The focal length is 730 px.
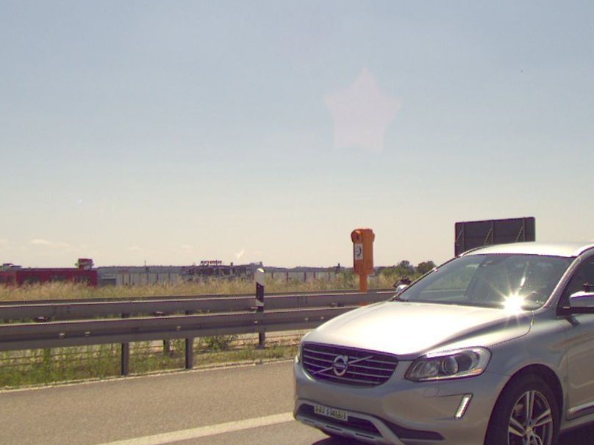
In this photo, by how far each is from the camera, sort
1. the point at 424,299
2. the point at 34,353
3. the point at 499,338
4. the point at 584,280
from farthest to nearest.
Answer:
1. the point at 34,353
2. the point at 424,299
3. the point at 584,280
4. the point at 499,338

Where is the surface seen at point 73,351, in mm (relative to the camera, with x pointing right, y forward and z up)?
(-3086, 10072, -1717)

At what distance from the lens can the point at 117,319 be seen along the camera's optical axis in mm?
9553

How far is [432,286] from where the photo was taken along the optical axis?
6806mm

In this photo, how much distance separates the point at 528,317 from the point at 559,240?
1588 mm

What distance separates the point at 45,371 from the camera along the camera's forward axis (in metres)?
9.86

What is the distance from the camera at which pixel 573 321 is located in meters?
5.21

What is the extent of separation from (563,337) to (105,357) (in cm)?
725

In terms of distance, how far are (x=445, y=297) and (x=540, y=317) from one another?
1191 millimetres

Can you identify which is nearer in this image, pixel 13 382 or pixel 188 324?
pixel 13 382

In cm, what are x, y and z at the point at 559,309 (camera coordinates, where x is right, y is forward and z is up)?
(194, 533, -62)

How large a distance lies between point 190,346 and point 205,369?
217 cm

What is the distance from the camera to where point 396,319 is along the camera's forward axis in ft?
18.2

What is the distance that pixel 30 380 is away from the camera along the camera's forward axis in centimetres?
919

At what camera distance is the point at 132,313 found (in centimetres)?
1120

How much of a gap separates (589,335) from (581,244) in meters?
1.21

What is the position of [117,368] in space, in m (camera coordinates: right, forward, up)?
(-2.51, 10.22, -1.99)

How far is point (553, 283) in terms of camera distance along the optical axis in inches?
306

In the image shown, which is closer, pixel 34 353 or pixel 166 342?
pixel 34 353

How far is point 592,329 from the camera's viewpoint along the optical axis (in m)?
5.22

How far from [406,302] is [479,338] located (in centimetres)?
125

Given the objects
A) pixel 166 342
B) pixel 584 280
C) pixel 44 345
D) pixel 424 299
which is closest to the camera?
pixel 584 280

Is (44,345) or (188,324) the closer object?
(44,345)
